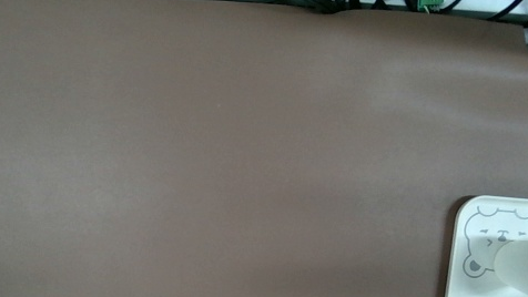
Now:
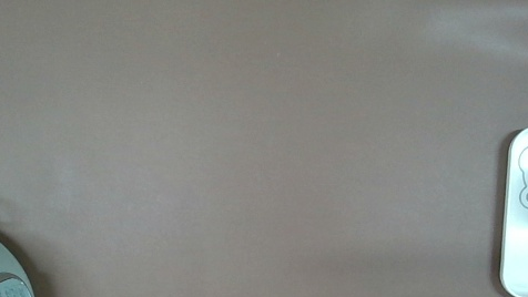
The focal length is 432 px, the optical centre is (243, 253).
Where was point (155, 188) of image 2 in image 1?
[82, 247]
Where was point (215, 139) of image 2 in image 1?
[148, 195]
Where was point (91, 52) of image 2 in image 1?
[8, 92]
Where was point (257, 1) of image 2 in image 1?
[198, 44]
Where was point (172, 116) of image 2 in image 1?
[101, 169]
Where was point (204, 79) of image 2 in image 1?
[137, 128]
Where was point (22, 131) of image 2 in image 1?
out of view
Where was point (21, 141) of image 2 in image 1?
out of view
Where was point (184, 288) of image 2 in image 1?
out of view
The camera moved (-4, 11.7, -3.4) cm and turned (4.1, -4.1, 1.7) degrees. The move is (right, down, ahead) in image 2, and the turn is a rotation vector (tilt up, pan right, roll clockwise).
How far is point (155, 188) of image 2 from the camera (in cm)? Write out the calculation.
In image 1: (82, 247)
Lens distortion: small
With the camera's turn undone = (82, 247) rotated by (-4.1, 4.1, -1.7) degrees = (116, 282)
Shift in y = 282 - 188 = 94 px
Pixels from centre = 282 - 253 = 29 px
Depth = (focal length * move down - pixels from centre * move ahead) / shift = (432 * 11.7 - 29 * (-3.4)) / 94 = (5054.4 - (-98.6)) / 94 = 5153 / 94 = 54.8 cm
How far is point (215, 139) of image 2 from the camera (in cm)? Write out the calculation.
In image 1: (148, 195)
Lens distortion: small
With the camera's turn undone = (148, 195) rotated by (-4.1, 4.1, -1.7) degrees = (179, 229)
Shift in y = 229 - 139 = 90 px
Pixels from centre = 229 - 253 = -24 px
Depth = (focal length * move down - pixels from centre * move ahead) / shift = (432 * 11.7 - (-24) * (-3.4)) / 90 = (5054.4 - 81.6) / 90 = 4972.8 / 90 = 55.3 cm
